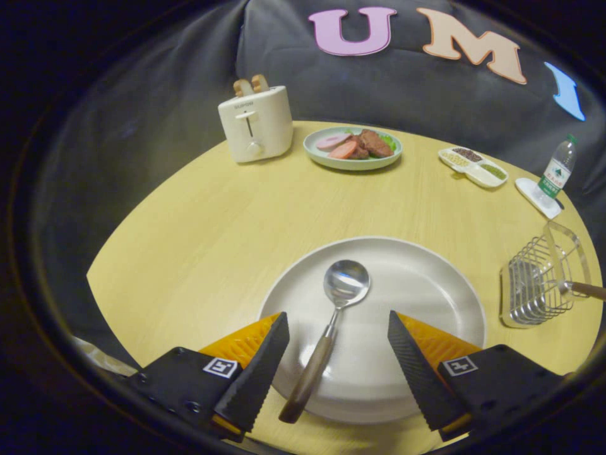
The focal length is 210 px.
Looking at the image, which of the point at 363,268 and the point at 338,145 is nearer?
the point at 363,268

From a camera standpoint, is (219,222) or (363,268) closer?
(363,268)

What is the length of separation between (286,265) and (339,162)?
22.0 centimetres

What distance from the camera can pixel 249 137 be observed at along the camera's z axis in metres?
0.385

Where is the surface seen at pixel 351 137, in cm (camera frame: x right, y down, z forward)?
(10.1, -24.0, 42.7)

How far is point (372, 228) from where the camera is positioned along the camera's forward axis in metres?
0.264

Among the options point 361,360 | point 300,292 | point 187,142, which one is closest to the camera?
point 361,360

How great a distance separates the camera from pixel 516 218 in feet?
0.719

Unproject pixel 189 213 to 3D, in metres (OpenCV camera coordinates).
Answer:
(-0.225, -0.033, 0.362)

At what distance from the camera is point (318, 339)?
0.545 ft

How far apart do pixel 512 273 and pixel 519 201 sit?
0.260m

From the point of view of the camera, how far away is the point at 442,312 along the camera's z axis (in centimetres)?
15.4

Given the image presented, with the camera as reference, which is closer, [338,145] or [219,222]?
[219,222]

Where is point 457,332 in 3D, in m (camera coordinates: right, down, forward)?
(0.142, 0.116, 0.131)

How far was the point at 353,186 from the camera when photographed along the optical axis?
33.2cm

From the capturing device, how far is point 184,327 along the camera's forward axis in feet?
0.653

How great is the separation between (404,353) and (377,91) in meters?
0.736

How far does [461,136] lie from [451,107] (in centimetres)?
12.1

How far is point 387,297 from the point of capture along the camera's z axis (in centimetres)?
18.3

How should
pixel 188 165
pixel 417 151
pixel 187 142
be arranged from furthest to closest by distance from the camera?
pixel 187 142
pixel 188 165
pixel 417 151

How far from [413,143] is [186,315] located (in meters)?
0.620

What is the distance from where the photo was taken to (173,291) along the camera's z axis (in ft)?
0.788

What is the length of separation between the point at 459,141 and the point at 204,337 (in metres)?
0.816
